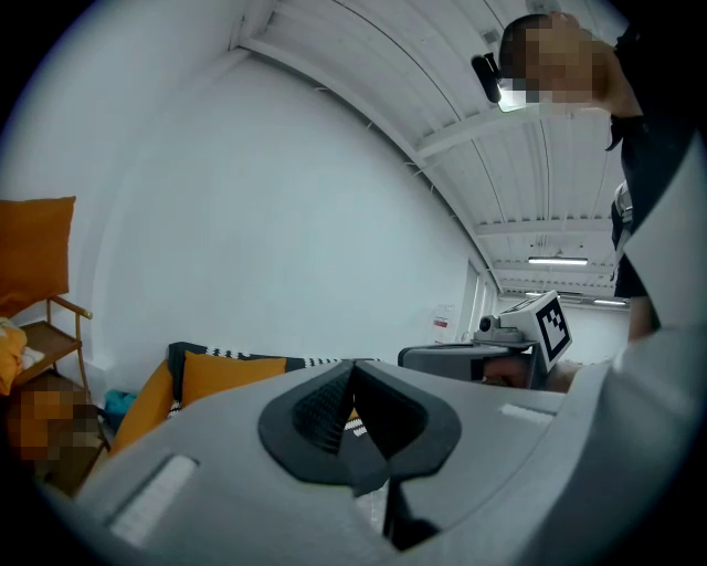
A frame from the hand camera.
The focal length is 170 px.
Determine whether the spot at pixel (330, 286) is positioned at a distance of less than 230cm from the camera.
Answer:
Yes.
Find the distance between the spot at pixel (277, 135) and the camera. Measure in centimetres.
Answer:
92.7cm from the camera.
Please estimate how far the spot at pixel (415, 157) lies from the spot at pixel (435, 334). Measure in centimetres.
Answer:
They're about 202.2cm apart.
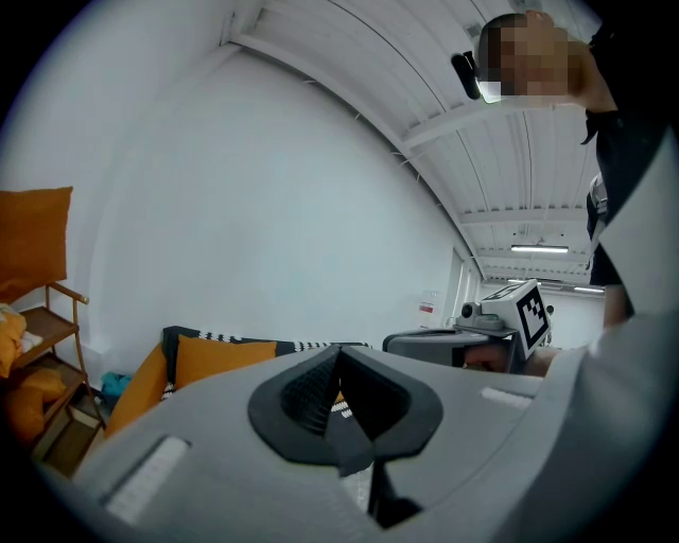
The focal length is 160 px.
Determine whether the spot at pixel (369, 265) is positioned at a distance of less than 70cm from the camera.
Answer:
No.
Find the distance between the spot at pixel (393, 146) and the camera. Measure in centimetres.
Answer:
163.2cm from the camera.
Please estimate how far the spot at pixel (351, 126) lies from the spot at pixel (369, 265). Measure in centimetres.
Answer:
They're about 143.7cm apart.
